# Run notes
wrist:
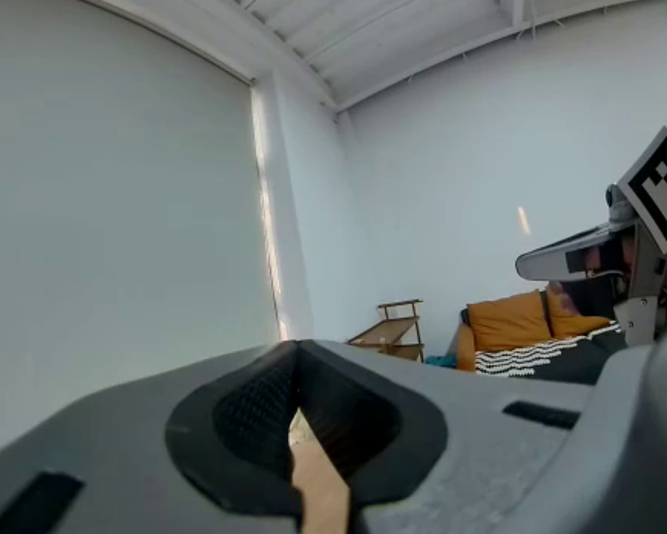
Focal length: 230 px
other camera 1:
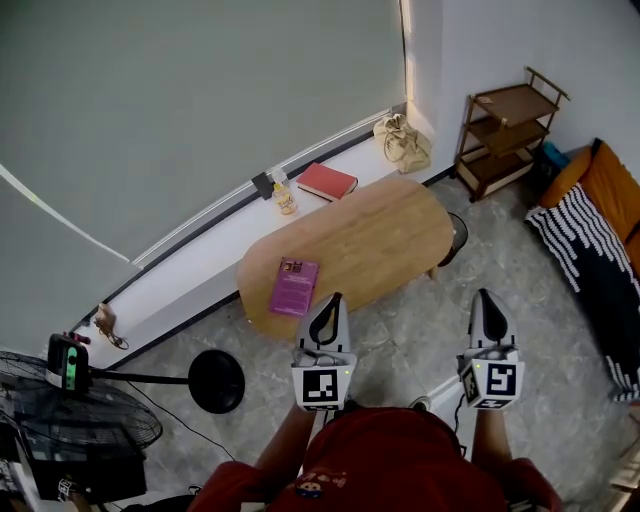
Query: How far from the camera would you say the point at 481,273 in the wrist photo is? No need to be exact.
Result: 1.7 m
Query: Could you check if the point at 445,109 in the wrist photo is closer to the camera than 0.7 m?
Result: no
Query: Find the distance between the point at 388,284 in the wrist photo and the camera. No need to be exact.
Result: 2.1 m
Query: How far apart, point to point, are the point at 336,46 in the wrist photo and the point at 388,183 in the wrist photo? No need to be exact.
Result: 1.3 m
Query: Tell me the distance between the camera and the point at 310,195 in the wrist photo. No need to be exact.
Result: 1.4 m
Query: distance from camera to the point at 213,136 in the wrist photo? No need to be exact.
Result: 1.0 m
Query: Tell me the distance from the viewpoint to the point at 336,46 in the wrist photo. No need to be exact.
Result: 1.4 m
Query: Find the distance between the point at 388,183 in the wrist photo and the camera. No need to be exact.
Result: 2.0 m
